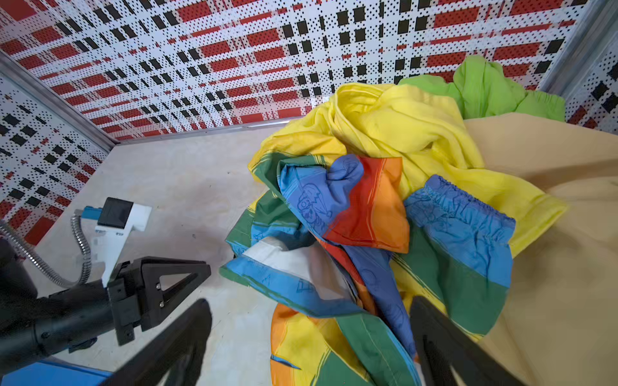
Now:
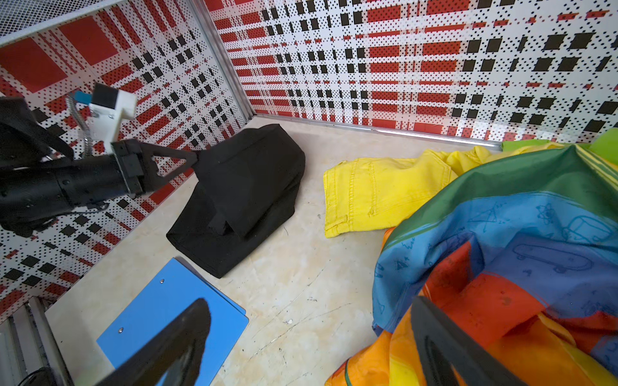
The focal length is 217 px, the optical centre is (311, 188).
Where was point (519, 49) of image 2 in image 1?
[322, 28]
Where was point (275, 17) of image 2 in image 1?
[78, 30]
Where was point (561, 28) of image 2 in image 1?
[341, 5]
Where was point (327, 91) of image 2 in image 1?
[183, 99]
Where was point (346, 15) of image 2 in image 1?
[158, 18]
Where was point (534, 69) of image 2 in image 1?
[341, 43]
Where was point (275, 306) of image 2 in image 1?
hidden
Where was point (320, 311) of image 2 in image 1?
hidden
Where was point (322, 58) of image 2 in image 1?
[158, 66]
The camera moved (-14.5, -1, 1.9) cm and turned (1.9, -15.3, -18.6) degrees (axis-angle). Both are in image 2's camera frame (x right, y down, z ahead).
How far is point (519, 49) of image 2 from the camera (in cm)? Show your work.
Same point in image 1: (322, 28)
Lens distortion: small, but non-square pixels can throw off triangulation
Depth ≈ 37.8 cm
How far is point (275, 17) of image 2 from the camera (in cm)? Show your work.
Same point in image 1: (78, 30)
Lens distortion: small, but non-square pixels can throw off triangulation
Depth ≈ 55.6 cm
